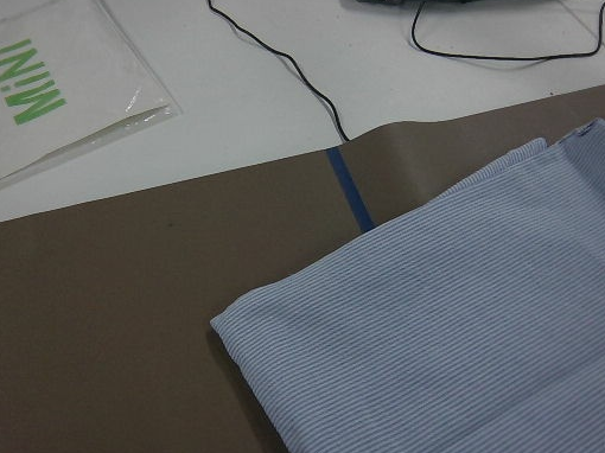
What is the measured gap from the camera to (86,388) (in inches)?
12.69

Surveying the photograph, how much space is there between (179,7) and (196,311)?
52.6cm

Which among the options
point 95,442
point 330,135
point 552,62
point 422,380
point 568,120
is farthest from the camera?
point 552,62

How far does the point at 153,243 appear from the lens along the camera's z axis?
0.384 m

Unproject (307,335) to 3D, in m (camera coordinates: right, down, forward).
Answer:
(0.003, 0.065, 0.332)

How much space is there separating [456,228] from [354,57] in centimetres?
36.5

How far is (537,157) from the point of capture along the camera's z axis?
0.417 metres

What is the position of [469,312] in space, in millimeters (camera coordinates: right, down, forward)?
(106, 55, 356)

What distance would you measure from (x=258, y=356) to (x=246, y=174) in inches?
6.07

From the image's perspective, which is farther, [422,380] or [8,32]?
[8,32]

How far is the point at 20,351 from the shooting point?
1.101 feet

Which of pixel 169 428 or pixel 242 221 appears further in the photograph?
pixel 242 221

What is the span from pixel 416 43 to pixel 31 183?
0.474m

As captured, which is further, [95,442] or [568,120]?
[568,120]

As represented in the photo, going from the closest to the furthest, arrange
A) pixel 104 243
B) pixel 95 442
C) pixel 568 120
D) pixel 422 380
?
pixel 95 442 → pixel 422 380 → pixel 104 243 → pixel 568 120

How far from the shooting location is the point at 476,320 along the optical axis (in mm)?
352

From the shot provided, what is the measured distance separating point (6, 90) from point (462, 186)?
0.536m

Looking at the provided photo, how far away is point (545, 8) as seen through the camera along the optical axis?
0.727m

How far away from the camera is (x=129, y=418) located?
31.3cm

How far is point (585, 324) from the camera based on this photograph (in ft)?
1.142

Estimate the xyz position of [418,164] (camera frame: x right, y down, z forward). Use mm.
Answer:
(88, -48, 426)

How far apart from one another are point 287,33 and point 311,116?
154mm

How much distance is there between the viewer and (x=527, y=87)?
0.642m
